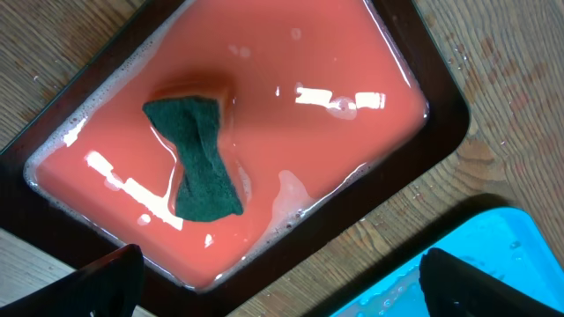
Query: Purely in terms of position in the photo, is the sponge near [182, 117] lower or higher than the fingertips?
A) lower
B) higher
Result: B
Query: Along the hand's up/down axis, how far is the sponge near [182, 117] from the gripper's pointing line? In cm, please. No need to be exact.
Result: 2 cm up
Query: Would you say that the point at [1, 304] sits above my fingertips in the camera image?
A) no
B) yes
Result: A
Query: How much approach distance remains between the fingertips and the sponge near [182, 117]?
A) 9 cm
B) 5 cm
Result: A
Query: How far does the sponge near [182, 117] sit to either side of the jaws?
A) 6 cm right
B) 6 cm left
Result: B
